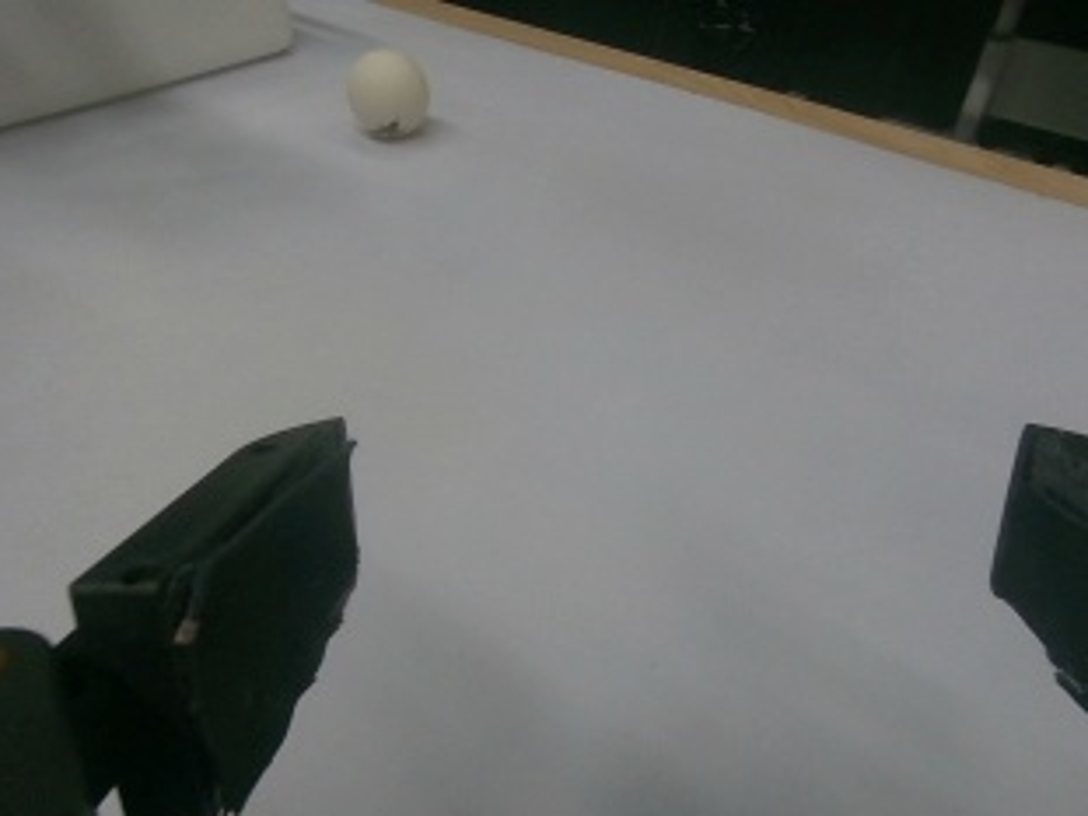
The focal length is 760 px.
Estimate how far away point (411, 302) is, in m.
0.277
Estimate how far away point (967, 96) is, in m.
1.539
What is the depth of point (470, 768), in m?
0.155
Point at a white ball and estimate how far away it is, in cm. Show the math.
Pixel: (383, 82)
Edges: (388, 50), (388, 138)
Size in pixels = 138 - 50 = 88 px
Real size ≈ 4.0 cm
Depth = focal length × real size / size in pixels = 760 × 4.0 / 88 = 34.5 cm
